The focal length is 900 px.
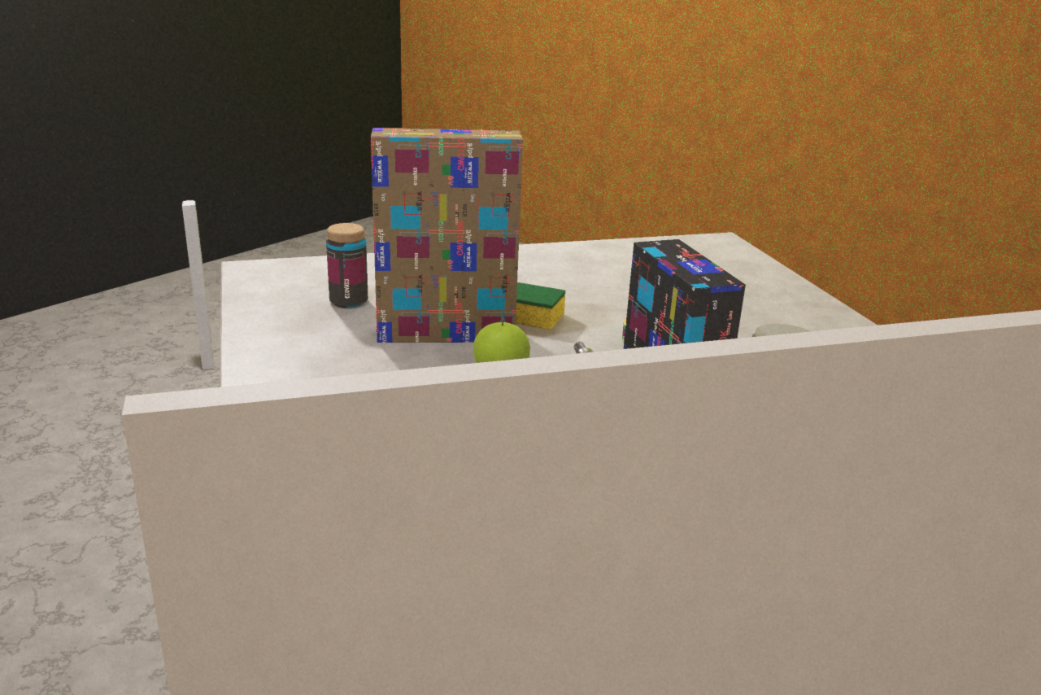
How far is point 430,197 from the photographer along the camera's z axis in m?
1.217

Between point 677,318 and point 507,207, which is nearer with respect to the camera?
point 677,318

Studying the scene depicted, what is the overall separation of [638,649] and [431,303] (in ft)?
2.457

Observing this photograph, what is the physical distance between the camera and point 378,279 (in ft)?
4.135

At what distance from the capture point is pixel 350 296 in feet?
4.590

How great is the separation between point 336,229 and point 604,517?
3.051ft

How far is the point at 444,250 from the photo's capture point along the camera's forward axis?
125.1cm

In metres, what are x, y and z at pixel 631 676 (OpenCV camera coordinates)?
(0.077, 0.229, 0.626)

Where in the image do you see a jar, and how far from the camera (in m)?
(346, 265), 1.376 m

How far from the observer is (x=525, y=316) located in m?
1.372

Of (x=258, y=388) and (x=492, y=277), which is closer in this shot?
(x=258, y=388)

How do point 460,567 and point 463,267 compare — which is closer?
point 460,567

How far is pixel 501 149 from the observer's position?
1198mm

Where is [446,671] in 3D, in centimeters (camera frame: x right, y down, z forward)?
(-4.7, 20.7, 57.5)

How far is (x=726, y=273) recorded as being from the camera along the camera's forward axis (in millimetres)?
1007

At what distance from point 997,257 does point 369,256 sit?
2182mm

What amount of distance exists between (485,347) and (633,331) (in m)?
0.196

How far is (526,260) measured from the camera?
1.643 meters
